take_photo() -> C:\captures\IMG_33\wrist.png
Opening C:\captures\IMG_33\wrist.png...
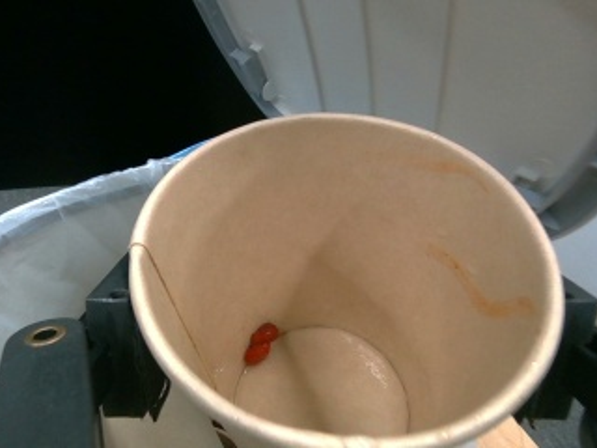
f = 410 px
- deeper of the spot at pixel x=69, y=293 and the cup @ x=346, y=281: The spot at pixel x=69, y=293.
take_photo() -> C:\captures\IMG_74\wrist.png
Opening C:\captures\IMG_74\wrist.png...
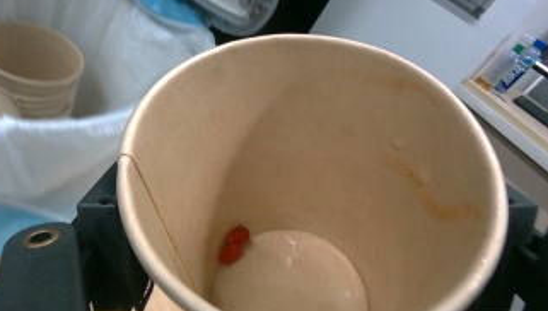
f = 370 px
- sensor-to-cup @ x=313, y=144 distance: 0.128 m.
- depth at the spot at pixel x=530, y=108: 1.395 m.
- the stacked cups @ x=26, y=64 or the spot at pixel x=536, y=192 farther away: The spot at pixel x=536, y=192.
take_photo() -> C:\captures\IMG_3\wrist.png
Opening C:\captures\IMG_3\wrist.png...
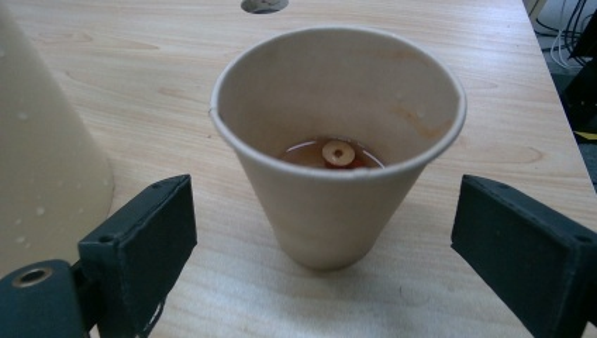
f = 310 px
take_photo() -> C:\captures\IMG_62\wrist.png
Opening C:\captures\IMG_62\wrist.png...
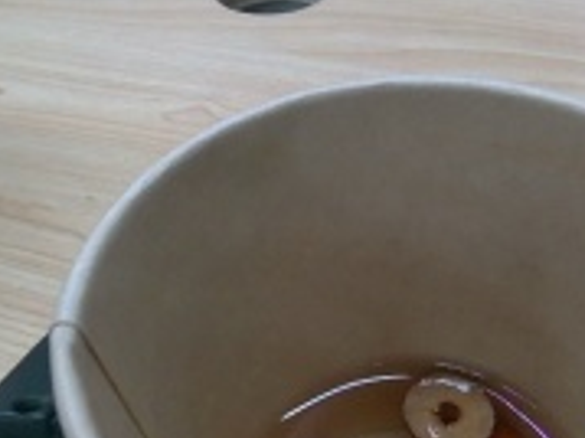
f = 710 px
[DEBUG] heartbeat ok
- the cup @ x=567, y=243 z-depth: 0.100 m.
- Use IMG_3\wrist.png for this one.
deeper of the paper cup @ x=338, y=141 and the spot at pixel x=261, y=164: The paper cup @ x=338, y=141.
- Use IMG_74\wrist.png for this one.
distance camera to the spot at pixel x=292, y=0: 1.380 m.
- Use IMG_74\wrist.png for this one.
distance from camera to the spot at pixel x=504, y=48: 1.223 m.
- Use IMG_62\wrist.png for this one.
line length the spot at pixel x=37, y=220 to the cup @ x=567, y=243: 0.156 m.
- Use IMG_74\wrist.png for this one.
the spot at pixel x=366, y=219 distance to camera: 0.131 m.
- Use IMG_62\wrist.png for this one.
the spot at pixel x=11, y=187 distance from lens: 0.221 m.
